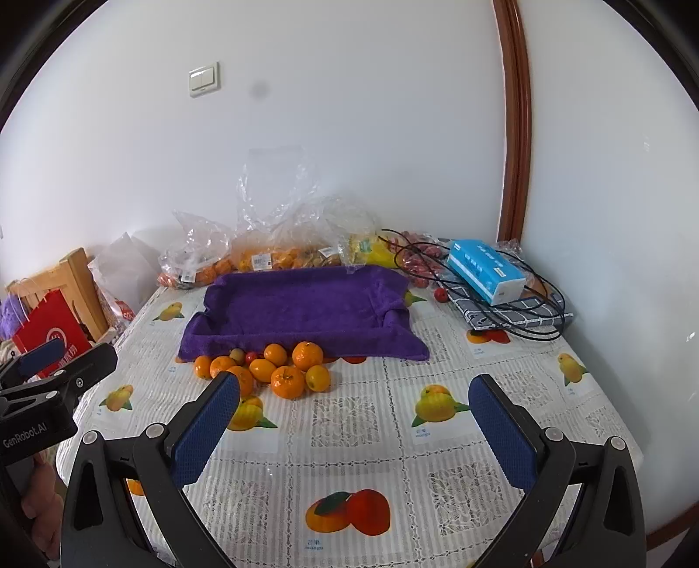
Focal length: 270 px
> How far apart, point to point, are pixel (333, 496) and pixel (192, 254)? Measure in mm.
About 528 millimetres.
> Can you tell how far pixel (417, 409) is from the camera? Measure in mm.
About 308 millimetres.
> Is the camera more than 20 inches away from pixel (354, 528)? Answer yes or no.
No.
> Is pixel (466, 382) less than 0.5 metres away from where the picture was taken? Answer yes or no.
Yes.
